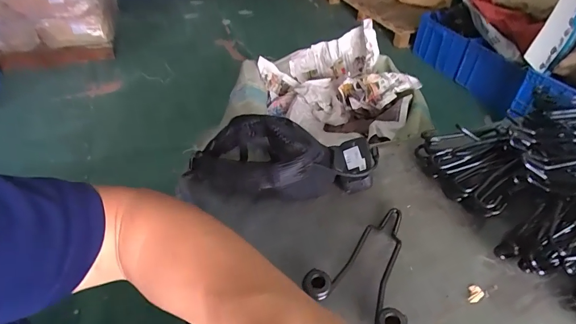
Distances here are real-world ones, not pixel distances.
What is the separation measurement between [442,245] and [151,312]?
1.10 m

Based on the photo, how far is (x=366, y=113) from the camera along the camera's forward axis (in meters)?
1.04

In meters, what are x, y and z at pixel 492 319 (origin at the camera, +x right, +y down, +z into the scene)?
(0.245, 0.188, 0.427)

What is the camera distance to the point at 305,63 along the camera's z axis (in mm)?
1203

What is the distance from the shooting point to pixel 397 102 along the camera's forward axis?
0.92 meters

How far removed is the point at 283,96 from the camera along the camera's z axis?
1033mm

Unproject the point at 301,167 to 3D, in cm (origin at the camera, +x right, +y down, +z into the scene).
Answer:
(2.1, 0.9, 53.9)

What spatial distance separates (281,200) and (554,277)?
0.38 meters

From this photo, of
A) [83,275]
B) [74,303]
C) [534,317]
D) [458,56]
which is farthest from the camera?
[458,56]

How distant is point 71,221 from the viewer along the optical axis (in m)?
0.24

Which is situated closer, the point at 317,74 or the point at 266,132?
the point at 266,132

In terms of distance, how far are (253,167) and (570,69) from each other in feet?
6.59

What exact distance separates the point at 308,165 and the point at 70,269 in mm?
355

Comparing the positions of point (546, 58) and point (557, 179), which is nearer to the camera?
point (557, 179)

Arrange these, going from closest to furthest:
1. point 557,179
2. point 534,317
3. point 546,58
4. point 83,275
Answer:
point 83,275 < point 534,317 < point 557,179 < point 546,58

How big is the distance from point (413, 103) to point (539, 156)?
39.3 centimetres

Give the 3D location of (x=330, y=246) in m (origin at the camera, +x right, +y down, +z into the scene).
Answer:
(0.059, 0.117, 0.487)

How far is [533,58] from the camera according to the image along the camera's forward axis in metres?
1.83

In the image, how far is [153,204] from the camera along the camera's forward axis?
0.28m

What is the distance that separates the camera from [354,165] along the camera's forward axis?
1.894 feet

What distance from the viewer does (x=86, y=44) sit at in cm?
237.1

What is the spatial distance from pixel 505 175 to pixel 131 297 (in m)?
1.20

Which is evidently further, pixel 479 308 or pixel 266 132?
pixel 266 132
